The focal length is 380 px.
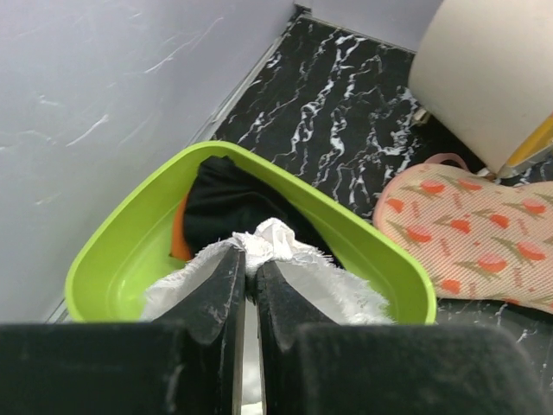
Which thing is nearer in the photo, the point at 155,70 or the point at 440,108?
the point at 155,70

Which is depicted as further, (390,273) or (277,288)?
(390,273)

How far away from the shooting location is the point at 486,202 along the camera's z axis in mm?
463

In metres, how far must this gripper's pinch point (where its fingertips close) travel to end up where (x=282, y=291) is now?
0.053

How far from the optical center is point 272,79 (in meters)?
0.624

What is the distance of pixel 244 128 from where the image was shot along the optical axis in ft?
1.904

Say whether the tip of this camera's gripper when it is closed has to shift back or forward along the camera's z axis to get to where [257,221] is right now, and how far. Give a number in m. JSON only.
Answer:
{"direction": "forward", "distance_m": 0.313}

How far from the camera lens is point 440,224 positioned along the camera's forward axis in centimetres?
45.5

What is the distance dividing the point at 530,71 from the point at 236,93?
0.401m

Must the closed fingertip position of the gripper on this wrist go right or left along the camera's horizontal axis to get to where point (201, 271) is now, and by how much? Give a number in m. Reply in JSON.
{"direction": "left", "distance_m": 0.020}

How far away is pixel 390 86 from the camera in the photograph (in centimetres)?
61.4

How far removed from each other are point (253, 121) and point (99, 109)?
244mm

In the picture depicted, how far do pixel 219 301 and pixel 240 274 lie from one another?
1.15 inches

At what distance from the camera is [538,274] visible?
1.369 feet

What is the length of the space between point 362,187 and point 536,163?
9.10 inches

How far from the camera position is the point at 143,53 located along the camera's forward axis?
423 mm

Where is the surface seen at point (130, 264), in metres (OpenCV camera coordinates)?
(-0.189, 0.073, 0.470)

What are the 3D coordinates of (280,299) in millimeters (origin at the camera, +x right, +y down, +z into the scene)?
(1, 22, 91)

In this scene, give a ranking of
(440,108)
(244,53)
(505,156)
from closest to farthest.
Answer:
(505,156) < (440,108) < (244,53)

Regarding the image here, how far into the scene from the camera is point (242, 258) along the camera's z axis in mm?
127

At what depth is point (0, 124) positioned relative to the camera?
0.309 meters

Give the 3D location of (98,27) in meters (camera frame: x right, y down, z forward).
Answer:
(-0.173, -0.175, 0.353)

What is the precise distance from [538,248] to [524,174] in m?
0.151

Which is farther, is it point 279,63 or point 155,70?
point 279,63

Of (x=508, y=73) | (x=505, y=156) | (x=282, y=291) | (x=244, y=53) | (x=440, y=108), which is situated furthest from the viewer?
(x=244, y=53)

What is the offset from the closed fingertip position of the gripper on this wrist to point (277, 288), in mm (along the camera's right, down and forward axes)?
(10, 1, -50)

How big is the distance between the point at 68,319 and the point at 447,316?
472mm
